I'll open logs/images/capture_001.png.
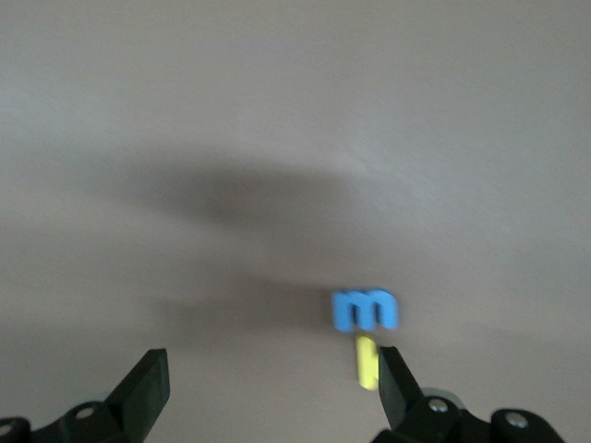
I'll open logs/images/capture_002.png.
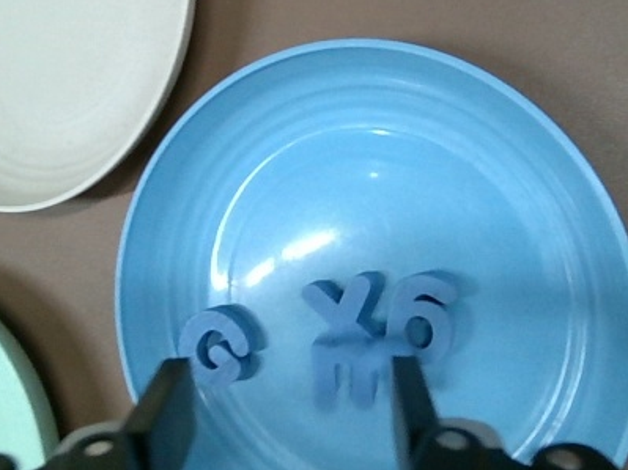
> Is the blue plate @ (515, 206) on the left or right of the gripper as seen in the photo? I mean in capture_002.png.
right
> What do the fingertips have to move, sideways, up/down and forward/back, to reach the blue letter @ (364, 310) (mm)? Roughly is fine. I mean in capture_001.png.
51 to the right, 2 up, 50 forward
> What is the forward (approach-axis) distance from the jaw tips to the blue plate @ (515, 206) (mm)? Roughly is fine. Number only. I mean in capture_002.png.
53
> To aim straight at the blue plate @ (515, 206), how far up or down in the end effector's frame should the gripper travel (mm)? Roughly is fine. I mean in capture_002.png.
38 up
